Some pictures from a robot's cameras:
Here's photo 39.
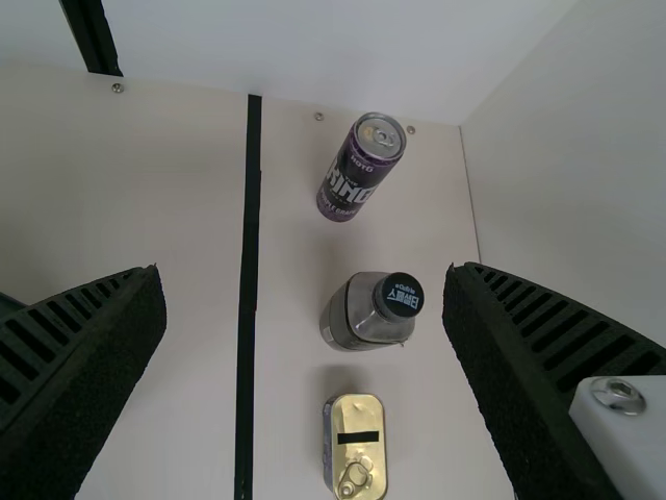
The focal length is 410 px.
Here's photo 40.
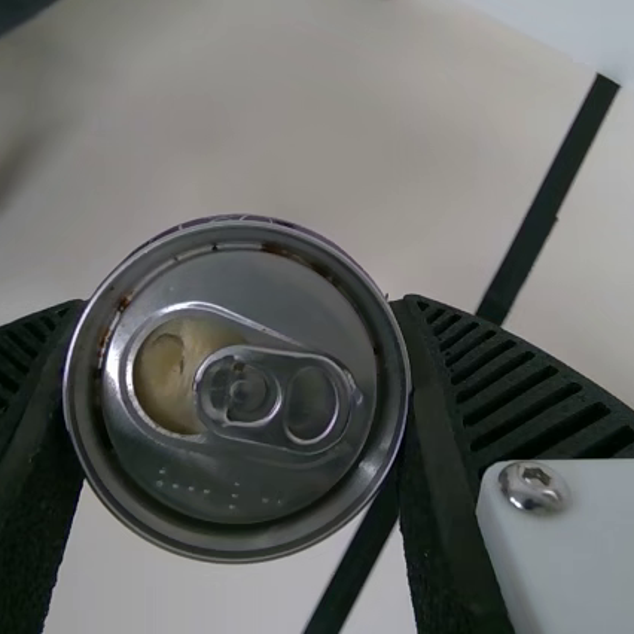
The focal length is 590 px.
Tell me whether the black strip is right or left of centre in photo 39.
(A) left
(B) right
(A)
